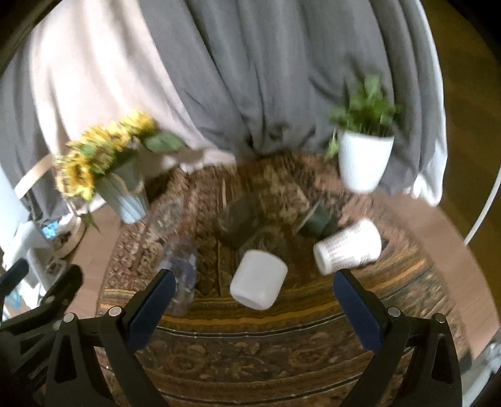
the white cup at pixel (x=260, y=276) depth estimate: 9.5 inches.
the white cup at pixel (x=260, y=276) width across: 2.5 inches.
real distance the white planter at pixel (x=364, y=156) to the sunflower pot at pixel (x=122, y=187): 21.9 inches.
